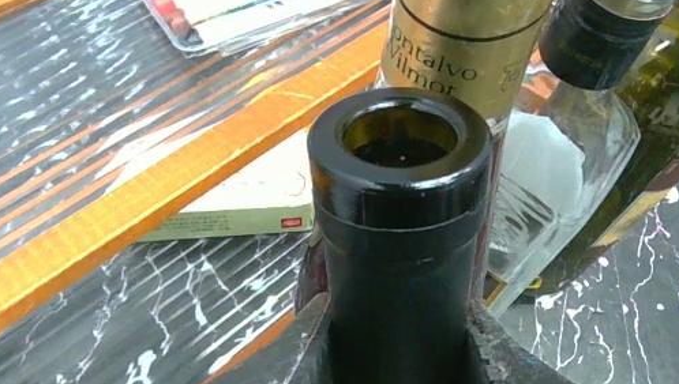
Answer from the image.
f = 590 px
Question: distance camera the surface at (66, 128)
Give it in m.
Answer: about 0.250m

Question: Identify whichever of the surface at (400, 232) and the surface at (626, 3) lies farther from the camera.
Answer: the surface at (626, 3)

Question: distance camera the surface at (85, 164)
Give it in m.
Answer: about 0.242m

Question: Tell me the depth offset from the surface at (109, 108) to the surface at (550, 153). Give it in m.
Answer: about -0.064m

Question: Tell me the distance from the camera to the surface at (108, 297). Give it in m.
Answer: about 0.365m

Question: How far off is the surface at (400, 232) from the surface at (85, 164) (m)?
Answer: about 0.190m

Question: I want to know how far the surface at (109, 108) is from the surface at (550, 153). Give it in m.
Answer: about 0.176m

